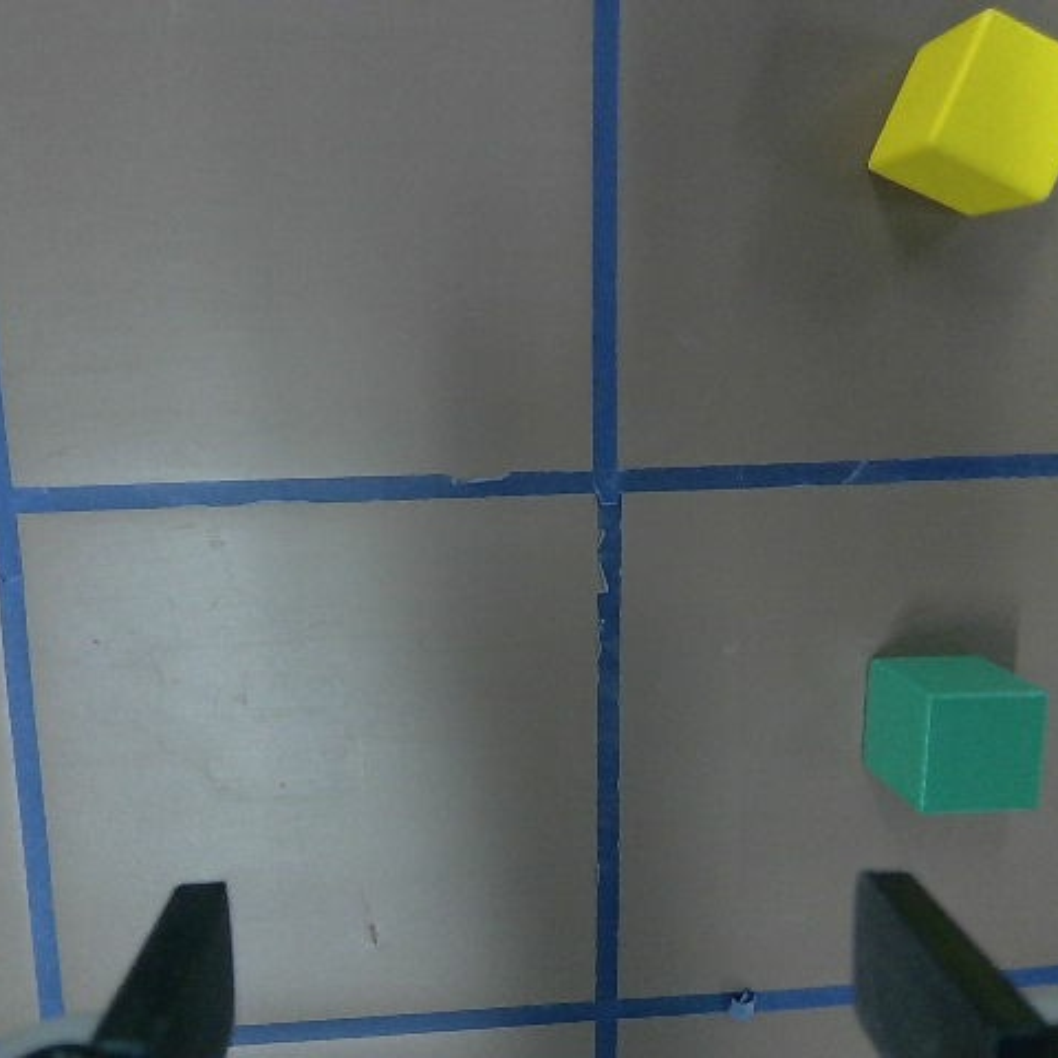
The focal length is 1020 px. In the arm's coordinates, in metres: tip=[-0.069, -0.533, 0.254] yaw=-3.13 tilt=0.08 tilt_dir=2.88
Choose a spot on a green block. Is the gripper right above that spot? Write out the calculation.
Green block: at (955, 730)
Where the gripper would land: (441, 588)
Offset right in the picture ≈ 0.194 m
Offset up in the picture ≈ -0.053 m
Picture right, in the arm's axes = (cos(yaw), sin(yaw)) = (cos(-3.13), sin(-3.13)) = (-1.000, -0.012)
Picture up, in the arm's axes = (-sin(yaw), cos(yaw)) = (0.012, -1.000)
Move = offset right × picture right + offset up × picture up = 0.194 × (-1.000, -0.012) + (-0.053) × (0.012, -1.000) = (-0.195, 0.051) m
Goal = tip + move = (-0.069, -0.533) + (-0.195, 0.051) = (-0.264, -0.482) m
Distance to move = √((-0.195)² + 0.051²) = 0.202 m
Lined up (within 0.02 m)? 0.202 ≥ 0.02, so no
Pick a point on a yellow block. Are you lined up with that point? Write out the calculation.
Yellow block: at (986, 106)
Where the gripper would land: (441, 588)
Offset right in the picture ≈ 0.190 m
Offset up in the picture ≈ 0.174 m
Picture right, in the arm's axes = (cos(yaw), sin(yaw)) = (cos(-3.13), sin(-3.13)) = (-1.000, -0.012)
Picture up, in the arm's axes = (-sin(yaw), cos(yaw)) = (0.012, -1.000)
Move = offset right × picture right + offset up × picture up = 0.190 × (-1.000, -0.012) + 0.174 × (0.012, -1.000) = (-0.188, -0.176) m
Goal = tip + move = (-0.069, -0.533) + (-0.188, -0.176) = (-0.257, -0.709) m
Distance to move = √((-0.188)² + (-0.176)²) = 0.258 m
Lined up (within 0.02 m)? 0.258 ≥ 0.02, so no
